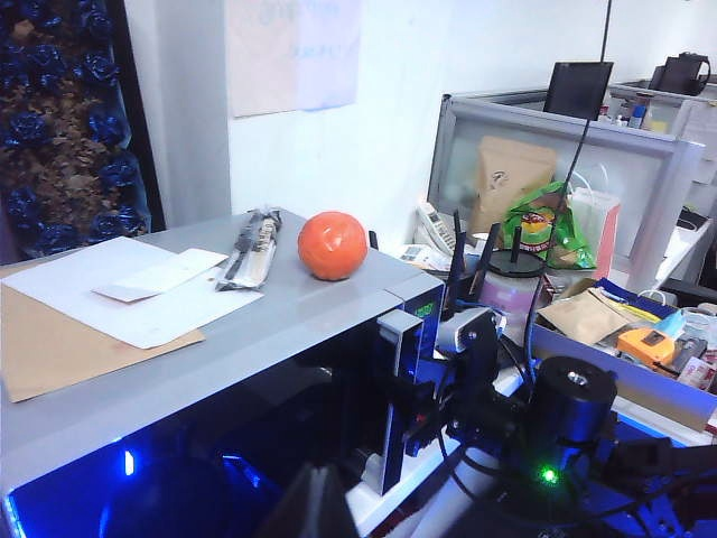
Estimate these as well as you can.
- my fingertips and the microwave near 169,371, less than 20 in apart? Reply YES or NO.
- YES
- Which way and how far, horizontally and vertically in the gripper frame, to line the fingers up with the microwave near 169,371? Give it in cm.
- 14.8 cm left and 18.4 cm down.
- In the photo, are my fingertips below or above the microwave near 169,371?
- Below.
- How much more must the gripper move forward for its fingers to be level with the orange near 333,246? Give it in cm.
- 40.8 cm forward.
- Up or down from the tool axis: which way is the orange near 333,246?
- Down.
